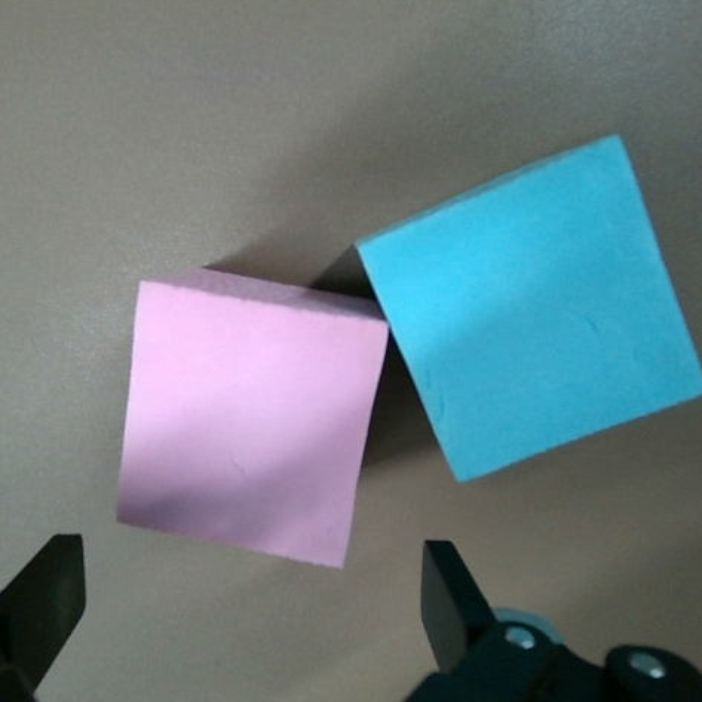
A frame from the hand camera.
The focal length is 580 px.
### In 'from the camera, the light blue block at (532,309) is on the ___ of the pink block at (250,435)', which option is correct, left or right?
Right

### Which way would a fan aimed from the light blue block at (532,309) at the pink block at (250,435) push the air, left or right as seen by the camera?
Left

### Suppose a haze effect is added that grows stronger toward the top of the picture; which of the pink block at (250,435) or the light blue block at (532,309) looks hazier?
The light blue block

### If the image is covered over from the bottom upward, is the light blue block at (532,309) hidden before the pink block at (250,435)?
No

